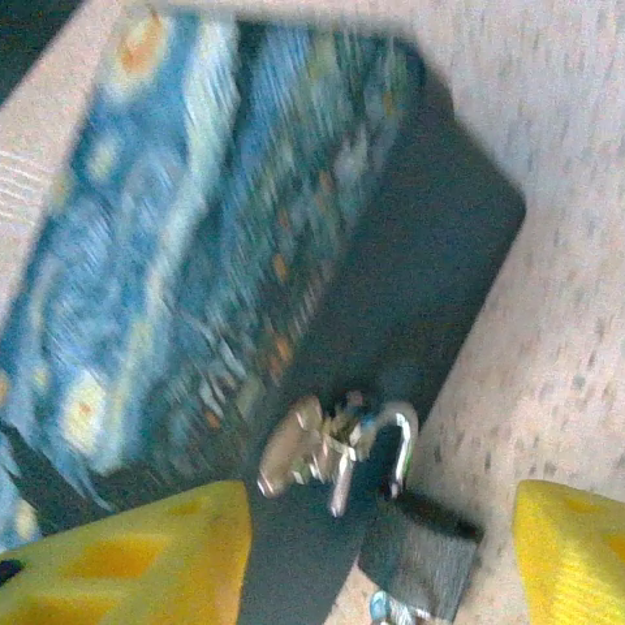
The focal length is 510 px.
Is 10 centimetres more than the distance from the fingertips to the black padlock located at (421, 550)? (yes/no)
yes
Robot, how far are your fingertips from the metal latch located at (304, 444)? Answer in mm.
approx 26 millimetres
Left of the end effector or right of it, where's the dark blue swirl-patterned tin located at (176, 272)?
From what I can see, left.
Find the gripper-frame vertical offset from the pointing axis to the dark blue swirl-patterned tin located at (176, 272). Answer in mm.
Shift 27 millimetres up.
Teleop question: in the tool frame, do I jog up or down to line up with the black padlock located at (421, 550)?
Move the gripper down.
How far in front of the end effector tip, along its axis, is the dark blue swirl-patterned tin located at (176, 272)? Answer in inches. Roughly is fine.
2 inches.
